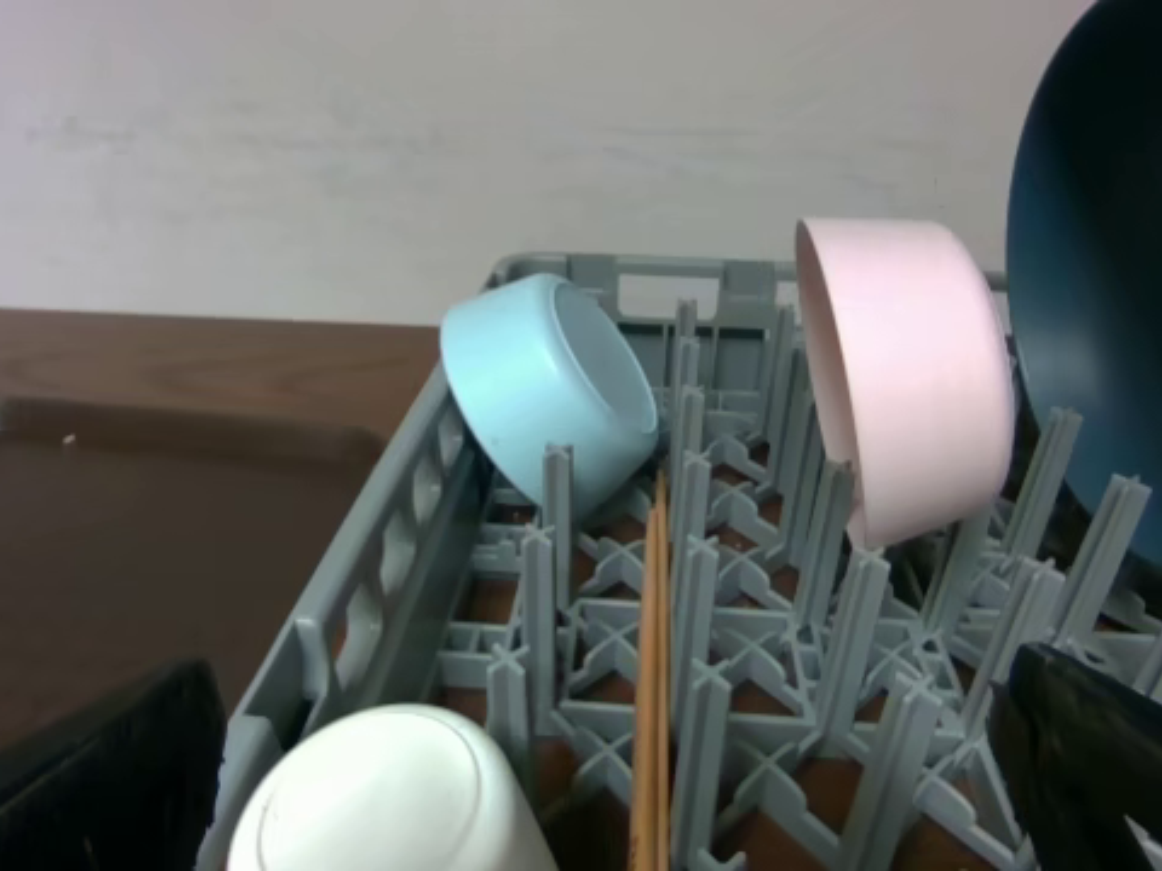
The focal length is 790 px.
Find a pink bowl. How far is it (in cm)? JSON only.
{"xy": [906, 347], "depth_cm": 22.6}
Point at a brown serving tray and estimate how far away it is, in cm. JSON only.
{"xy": [78, 543], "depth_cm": 38.6}
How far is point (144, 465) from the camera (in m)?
0.45
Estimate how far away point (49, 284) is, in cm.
63.5
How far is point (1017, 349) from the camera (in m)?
0.37
